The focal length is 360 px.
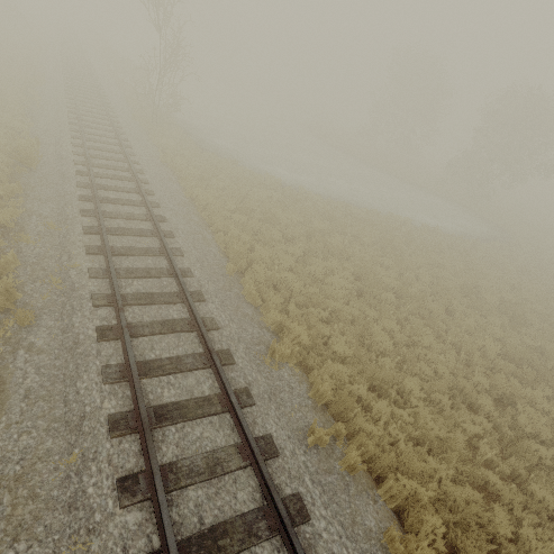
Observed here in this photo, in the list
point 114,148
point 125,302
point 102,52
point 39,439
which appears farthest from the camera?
point 102,52

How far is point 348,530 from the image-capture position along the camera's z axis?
5.81 metres

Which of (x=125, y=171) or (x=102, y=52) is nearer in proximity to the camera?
(x=125, y=171)

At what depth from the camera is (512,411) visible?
1009 centimetres

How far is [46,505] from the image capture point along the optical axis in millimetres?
4739

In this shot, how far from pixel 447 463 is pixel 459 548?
1.42 metres

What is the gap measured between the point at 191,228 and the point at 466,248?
1694 centimetres

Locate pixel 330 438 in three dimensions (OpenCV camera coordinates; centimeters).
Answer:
(102, 304, 713)

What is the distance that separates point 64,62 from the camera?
27277mm

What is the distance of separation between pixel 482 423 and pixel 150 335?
8438 mm

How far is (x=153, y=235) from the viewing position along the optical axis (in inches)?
411

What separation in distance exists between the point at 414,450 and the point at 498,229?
29.4 meters

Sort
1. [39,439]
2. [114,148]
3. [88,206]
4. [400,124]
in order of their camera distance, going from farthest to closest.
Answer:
[400,124] > [114,148] > [88,206] > [39,439]

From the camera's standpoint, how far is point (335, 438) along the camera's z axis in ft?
23.6

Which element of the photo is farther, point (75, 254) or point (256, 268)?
point (256, 268)

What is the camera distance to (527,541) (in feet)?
23.6

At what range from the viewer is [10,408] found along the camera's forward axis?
5541 mm

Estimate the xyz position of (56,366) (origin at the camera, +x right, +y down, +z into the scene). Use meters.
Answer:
(-3.84, 1.54, 6.30)

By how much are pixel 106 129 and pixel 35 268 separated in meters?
11.7

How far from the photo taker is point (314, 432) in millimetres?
6820

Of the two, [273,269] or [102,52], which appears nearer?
[273,269]
